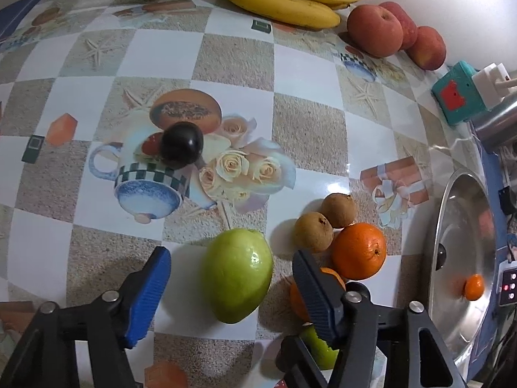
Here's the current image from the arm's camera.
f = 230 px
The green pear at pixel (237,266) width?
3.7 centimetres
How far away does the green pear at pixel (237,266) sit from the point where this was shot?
10.8 centimetres
